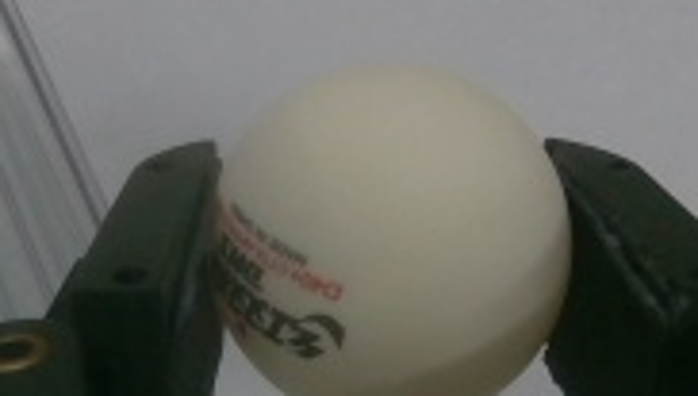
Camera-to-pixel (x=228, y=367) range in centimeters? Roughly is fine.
About 20 centimeters.
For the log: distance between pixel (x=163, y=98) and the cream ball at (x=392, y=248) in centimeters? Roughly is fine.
About 18 centimeters.
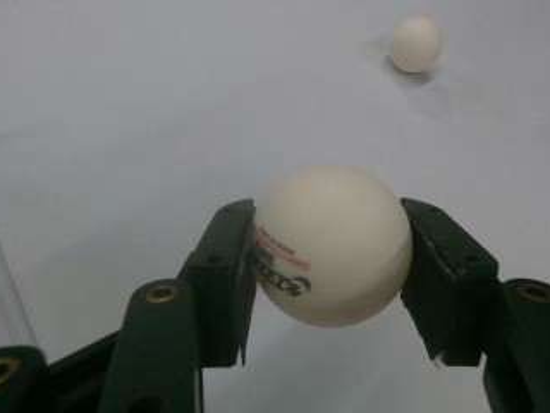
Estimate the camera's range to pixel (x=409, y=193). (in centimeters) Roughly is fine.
About 24 centimeters.
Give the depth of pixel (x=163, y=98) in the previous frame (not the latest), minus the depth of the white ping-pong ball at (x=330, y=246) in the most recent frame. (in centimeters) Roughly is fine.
17 centimeters.
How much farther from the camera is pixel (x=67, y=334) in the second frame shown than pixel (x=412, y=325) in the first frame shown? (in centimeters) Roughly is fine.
10 centimeters.
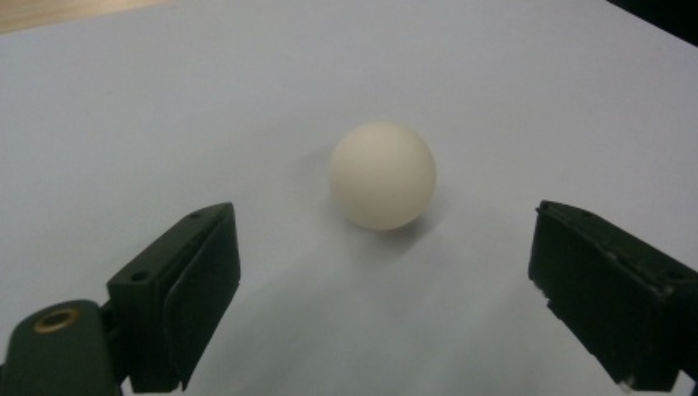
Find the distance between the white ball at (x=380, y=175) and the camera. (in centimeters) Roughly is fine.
About 12 centimeters.
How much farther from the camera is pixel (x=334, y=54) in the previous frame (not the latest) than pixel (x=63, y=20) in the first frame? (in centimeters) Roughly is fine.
5 centimeters.
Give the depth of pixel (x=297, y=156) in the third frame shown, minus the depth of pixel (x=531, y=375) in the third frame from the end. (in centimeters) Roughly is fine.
-6 centimeters.
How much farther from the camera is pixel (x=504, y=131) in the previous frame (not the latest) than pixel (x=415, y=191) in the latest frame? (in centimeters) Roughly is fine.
16 centimeters.
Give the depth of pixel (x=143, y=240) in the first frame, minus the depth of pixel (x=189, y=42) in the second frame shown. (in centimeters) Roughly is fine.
-20 centimeters.
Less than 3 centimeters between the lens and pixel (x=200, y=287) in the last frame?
No.
